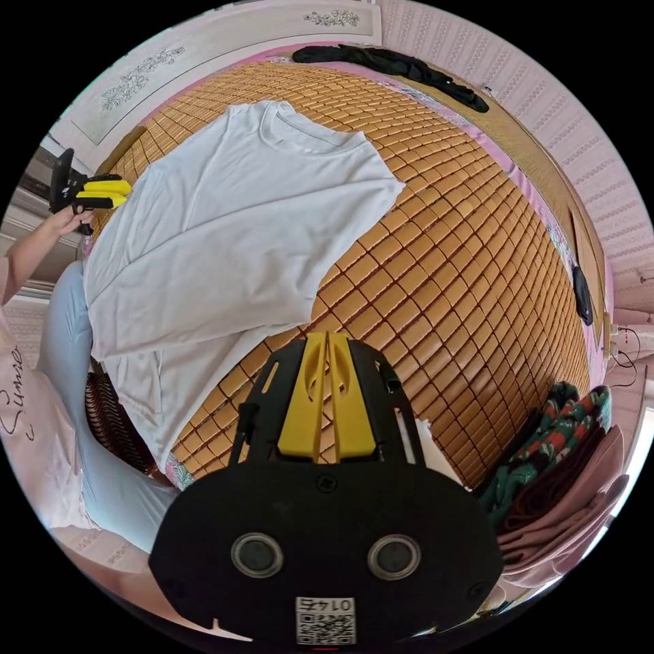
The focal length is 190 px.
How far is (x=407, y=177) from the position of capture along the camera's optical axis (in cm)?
23.5

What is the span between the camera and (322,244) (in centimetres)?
23.1

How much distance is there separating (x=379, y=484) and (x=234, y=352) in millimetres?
227

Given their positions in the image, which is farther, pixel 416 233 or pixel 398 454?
pixel 416 233

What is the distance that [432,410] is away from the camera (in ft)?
0.754

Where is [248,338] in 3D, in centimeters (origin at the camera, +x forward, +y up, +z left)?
(22.6, -0.7, 10.0)

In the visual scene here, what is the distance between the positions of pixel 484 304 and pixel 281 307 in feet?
0.977

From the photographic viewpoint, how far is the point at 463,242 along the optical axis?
236 mm

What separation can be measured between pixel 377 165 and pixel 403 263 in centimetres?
17.1

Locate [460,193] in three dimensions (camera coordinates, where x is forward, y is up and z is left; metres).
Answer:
(0.236, 0.246, -0.232)

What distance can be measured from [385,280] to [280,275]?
134 mm

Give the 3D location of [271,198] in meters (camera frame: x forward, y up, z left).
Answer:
(0.233, 0.197, 0.084)

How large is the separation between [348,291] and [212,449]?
0.994 ft

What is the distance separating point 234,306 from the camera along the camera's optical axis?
228mm

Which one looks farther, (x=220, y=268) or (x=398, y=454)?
(x=220, y=268)

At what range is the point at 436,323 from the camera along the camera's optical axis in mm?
232

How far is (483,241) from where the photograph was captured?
23.5cm

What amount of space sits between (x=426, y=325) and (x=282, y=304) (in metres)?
0.187

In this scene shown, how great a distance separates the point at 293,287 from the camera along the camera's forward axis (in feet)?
0.757

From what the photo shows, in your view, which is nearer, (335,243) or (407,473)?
(407,473)

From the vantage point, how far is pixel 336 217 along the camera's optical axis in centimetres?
23.2
